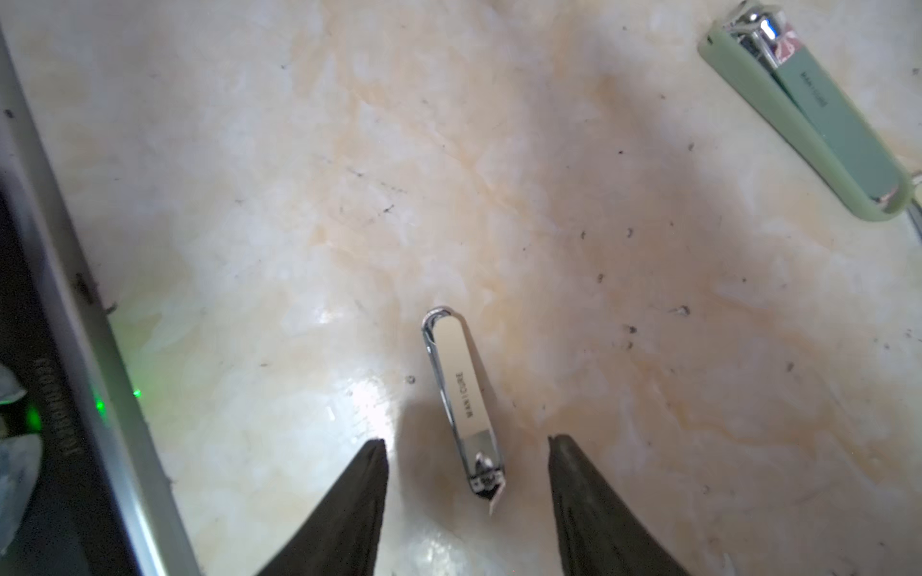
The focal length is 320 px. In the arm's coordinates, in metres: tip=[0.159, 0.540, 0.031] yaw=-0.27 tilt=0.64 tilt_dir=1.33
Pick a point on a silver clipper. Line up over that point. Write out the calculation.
Silver clipper: at (462, 398)
Going straight down, the gripper lands at: (463, 453)
Offset right in the image ≈ -0.001 m
Offset up in the image ≈ 0.016 m
Image right, in the arm's axes = (cos(yaw), sin(yaw)) = (cos(-0.27), sin(-0.27)) = (0.964, -0.267)
Image up, in the arm's axes = (-sin(yaw), cos(yaw)) = (0.267, 0.964)
Move = offset right · image right + offset up · image up = -0.001 · (0.964, -0.267) + 0.016 · (0.267, 0.964) = (0.003, 0.016) m
Goal = tip + move = (0.159, 0.540) + (0.003, 0.016) = (0.162, 0.556) m
Distance to move = √(0.003² + 0.016²) = 0.016 m
Lined up already (within 0.02 m)? 0.016 < 0.02, so yes
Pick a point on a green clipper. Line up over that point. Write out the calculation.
Green clipper: at (807, 124)
Going straight down, the gripper lands at: (463, 453)
Offset right in the image ≈ 0.120 m
Offset up in the image ≈ 0.106 m
Image right, in the arm's axes = (cos(yaw), sin(yaw)) = (cos(-0.27), sin(-0.27)) = (0.964, -0.267)
Image up, in the arm's axes = (-sin(yaw), cos(yaw)) = (0.267, 0.964)
Move = offset right · image right + offset up · image up = 0.120 · (0.964, -0.267) + 0.106 · (0.267, 0.964) = (0.144, 0.070) m
Goal = tip + move = (0.159, 0.540) + (0.144, 0.070) = (0.303, 0.610) m
Distance to move = √(0.144² + 0.070²) = 0.160 m
Lined up already (within 0.02 m)? 0.160 ≥ 0.02, so no
